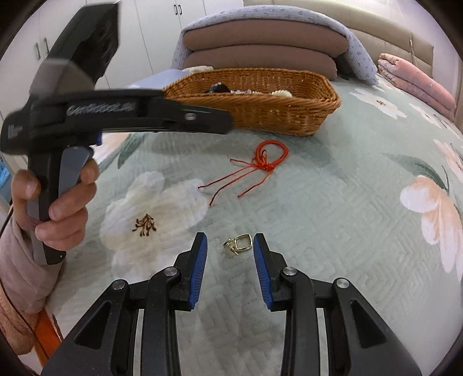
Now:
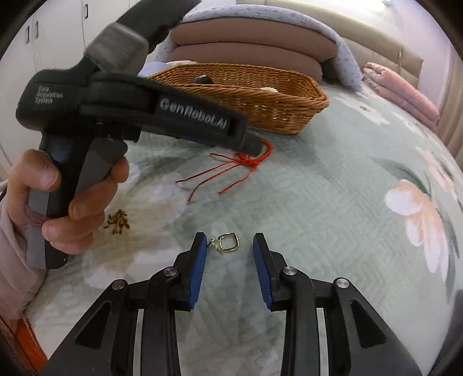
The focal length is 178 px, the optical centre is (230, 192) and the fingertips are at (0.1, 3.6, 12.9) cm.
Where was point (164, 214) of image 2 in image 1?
[188, 218]
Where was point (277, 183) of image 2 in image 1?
[293, 185]
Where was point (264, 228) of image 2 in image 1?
[278, 229]
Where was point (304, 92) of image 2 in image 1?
[318, 91]
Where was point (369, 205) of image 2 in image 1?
[383, 204]
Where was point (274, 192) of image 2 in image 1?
[289, 194]
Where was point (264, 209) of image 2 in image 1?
[279, 210]
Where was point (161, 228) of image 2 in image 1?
[185, 230]
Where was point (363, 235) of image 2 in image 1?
[376, 234]
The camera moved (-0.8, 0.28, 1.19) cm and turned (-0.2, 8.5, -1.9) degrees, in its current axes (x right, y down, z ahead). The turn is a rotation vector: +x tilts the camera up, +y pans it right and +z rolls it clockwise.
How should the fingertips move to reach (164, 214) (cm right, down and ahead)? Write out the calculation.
Same point in image 1: (188, 218)
Lens distortion: small
Without the rotation = (188, 218) rotated by (0.2, -8.5, 1.9) degrees = (158, 217)
Parallax in x = 158 - 164 = -6 px, too small to triangulate
Depth by eye ~ 14.2 cm
Right of the camera ~ -5.5 cm
Down from the camera ~ 1.8 cm
Offset = (right, down, depth) - fingertips = (-5.5, 1.8, 14.2) - (0.1, 3.6, 12.9) = (-5.6, -1.8, 1.3) cm
If I closed now, would that point be between the fingertips? no
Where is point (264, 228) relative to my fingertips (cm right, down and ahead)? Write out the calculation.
Same point in image 1: (278, 229)
Lens distortion: too large to triangulate
Depth by eye ~ 13.5 cm
Right of the camera = (x - centre x) * depth / focal length = (264 - 230) * 13.5 / 178 = 2.6 cm
Down from the camera = (y - centre y) * depth / focal length = (228 - 192) * 13.5 / 178 = 2.7 cm
Offset = (right, down, depth) - fingertips = (2.6, 2.7, 13.5) - (0.1, 3.6, 12.9) = (2.5, -0.9, 0.6) cm
If I closed now, would that point be between the fingertips? maybe
